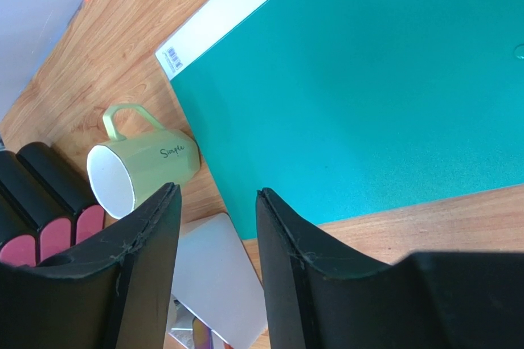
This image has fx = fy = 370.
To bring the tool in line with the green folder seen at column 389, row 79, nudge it right.
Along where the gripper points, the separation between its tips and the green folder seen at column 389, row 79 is 124 mm.
